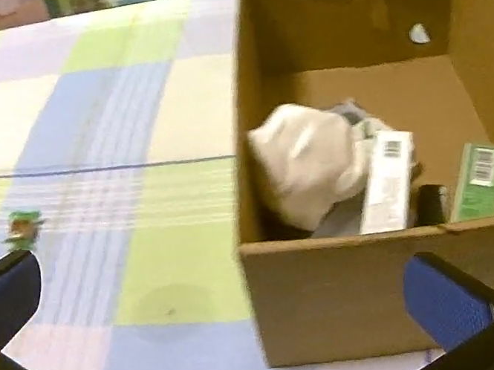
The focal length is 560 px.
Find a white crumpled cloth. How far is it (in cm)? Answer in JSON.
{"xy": [306, 160], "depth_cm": 36.9}
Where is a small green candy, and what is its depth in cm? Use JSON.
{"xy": [21, 225], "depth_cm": 47.8}
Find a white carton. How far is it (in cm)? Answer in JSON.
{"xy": [388, 181], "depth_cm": 36.2}
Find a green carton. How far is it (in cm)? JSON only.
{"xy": [481, 181], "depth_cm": 36.1}
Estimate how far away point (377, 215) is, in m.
0.342
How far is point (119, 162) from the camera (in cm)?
53.7
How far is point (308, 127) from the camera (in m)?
0.373
